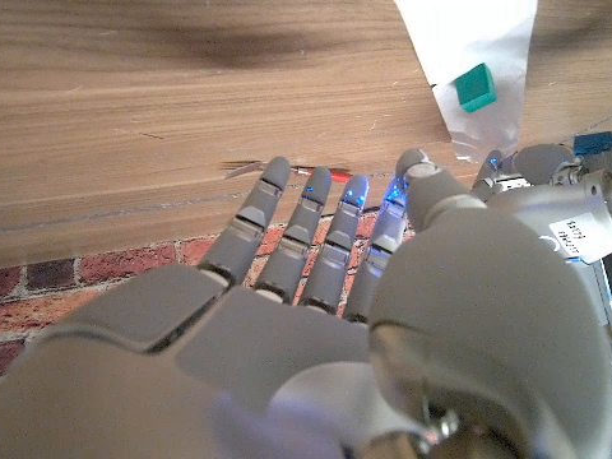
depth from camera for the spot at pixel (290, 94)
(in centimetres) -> Relative to the camera, the spot at pixel (290, 94) sits at a depth of 23.6cm.
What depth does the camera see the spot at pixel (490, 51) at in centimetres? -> The camera is separated from the spot at pixel (490, 51) by 21.5cm.
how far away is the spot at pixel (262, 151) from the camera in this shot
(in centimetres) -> The distance between the camera and the spot at pixel (262, 151) comes out to 32.5cm.
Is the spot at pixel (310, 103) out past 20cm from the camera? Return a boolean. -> True
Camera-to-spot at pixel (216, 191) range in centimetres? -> From where the picture was taken, the spot at pixel (216, 191) is about 42.6cm away.
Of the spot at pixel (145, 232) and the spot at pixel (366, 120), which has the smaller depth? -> Of the spot at pixel (145, 232) and the spot at pixel (366, 120), the one in front from the camera's view is the spot at pixel (366, 120).
